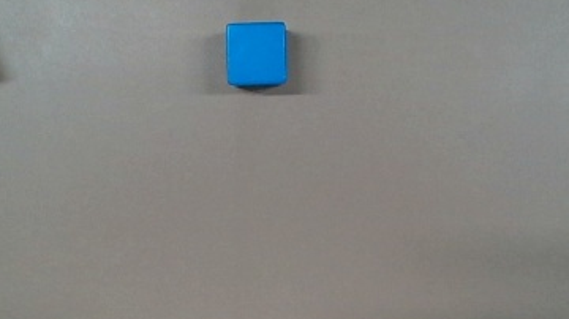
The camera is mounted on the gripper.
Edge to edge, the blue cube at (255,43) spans 1.9 in.
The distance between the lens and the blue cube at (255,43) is 19.6 in.
